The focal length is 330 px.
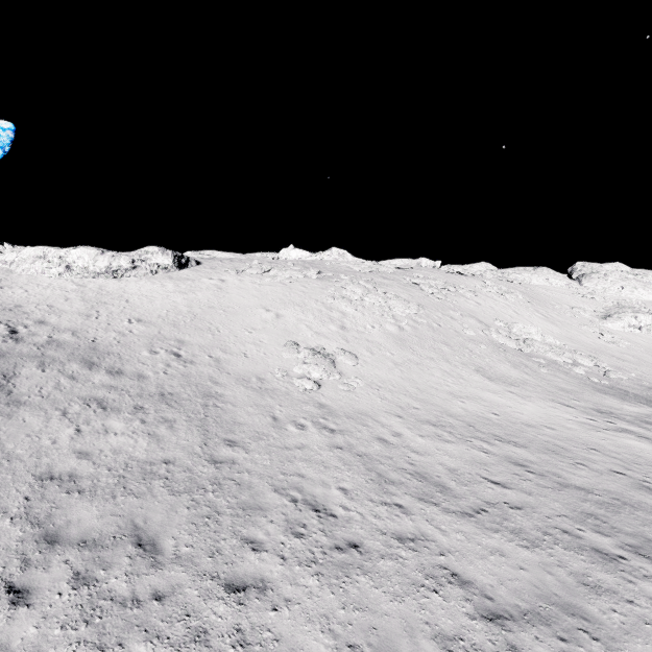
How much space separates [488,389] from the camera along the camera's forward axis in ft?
62.9

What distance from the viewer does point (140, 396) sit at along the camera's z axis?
1303 cm

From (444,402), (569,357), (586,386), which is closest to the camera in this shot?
(444,402)

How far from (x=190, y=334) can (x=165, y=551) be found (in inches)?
551

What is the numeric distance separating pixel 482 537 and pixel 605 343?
3547 centimetres

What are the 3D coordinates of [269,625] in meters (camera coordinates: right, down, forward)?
(-1.01, 5.36, 6.03)

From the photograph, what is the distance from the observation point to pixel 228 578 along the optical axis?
22.2 feet

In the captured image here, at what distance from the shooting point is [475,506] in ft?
32.5

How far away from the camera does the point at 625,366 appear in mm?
28757

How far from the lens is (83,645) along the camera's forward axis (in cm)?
535

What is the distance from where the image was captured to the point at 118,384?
13.6m

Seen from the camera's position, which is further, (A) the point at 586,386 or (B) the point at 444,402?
(A) the point at 586,386

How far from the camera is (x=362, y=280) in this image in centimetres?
3437

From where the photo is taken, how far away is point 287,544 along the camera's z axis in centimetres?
776

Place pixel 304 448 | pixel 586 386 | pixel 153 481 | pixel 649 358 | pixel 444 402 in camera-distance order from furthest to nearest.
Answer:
pixel 649 358
pixel 586 386
pixel 444 402
pixel 304 448
pixel 153 481

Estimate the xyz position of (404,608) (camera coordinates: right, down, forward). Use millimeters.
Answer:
(1550, 5592, 6638)

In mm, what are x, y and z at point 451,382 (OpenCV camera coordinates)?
(7248, 3255, 19281)

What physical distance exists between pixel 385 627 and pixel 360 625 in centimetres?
47

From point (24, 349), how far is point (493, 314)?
35.2 metres

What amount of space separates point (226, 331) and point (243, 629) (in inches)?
642

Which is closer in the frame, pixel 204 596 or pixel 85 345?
pixel 204 596

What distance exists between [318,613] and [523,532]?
6.17 metres

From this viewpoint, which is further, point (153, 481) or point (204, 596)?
point (153, 481)
